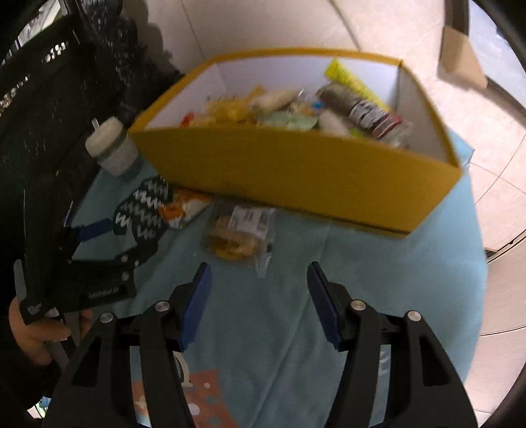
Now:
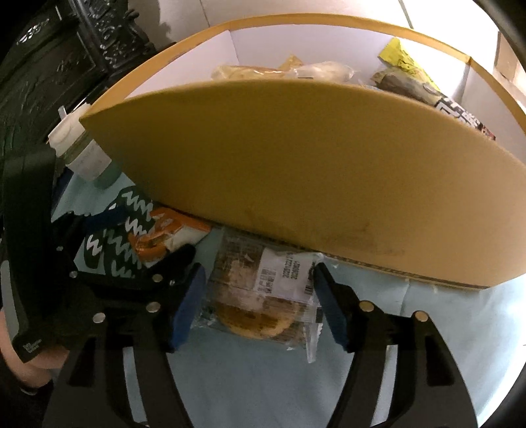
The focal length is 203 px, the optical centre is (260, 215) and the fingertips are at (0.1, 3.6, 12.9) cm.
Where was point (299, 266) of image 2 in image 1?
[253, 214]
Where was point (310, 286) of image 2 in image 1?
[260, 226]
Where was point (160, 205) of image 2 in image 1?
[177, 187]
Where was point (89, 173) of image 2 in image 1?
[117, 169]
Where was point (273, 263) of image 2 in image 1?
[239, 212]
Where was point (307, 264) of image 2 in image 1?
[259, 213]
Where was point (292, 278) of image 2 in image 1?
[249, 221]
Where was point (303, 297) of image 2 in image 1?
[257, 233]
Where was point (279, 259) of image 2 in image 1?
[243, 210]
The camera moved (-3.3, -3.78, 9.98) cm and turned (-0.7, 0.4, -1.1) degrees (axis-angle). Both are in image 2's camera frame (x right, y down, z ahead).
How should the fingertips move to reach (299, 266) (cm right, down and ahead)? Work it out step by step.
Same point in image 1: (253, 214)
Lens distortion: small
Without the rotation = (253, 214) rotated by (0.7, -0.4, 1.1) degrees = (252, 211)
Parallax in y = 211 - 266 = -55 px
Pixels from centre = 211 - 215 = -4 px
Depth = (focal length · move down - pixels from centre · move ahead) / parallax = (203 · (-3.78) - (-4) · 9.98) / (-55) = (-767.34 - (-39.92)) / (-55) = -727.42 / (-55) = 13.2 cm
Right of the camera ≈ 2.6 cm
Down from the camera ≈ 3.5 cm
Offset = (right, down, depth) - fingertips = (2.6, 3.5, 13.2) - (0.1, 3.6, 12.9) = (2.5, -0.1, 0.3) cm
Between the fingers? maybe
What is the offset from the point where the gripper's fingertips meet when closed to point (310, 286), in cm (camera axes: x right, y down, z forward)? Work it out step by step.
Same point in image 1: (260, 226)
Lens distortion: too large to triangulate
Estimated depth ≈ 12.1 cm
Right of the camera ≈ 3.2 cm
Down from the camera ≈ 4.6 cm
Offset = (right, down, depth) - fingertips = (3.2, 4.6, 12.1) - (0.1, 3.6, 12.9) = (3.1, 1.0, -0.8) cm
Between the fingers? maybe
